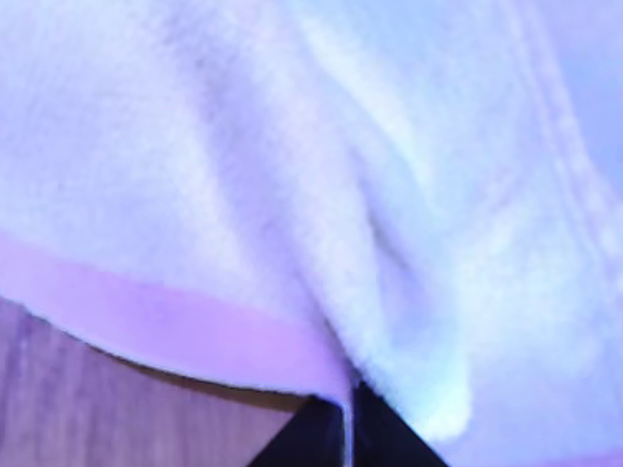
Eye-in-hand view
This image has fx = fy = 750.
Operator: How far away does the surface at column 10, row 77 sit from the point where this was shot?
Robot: 13.3 cm
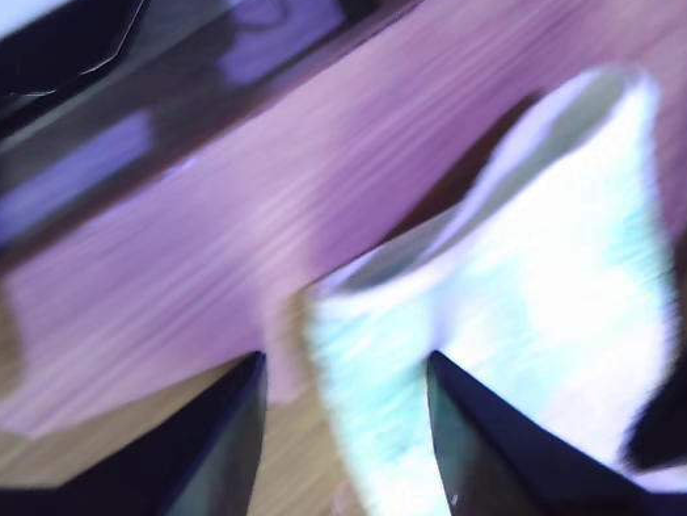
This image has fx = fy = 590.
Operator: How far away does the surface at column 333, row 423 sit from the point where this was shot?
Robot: 14.9 cm
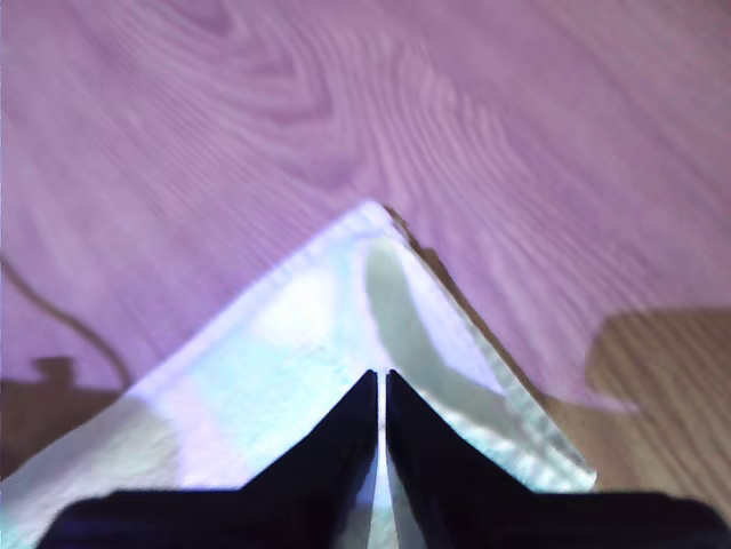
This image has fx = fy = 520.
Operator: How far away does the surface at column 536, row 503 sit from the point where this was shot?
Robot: 5.5 cm
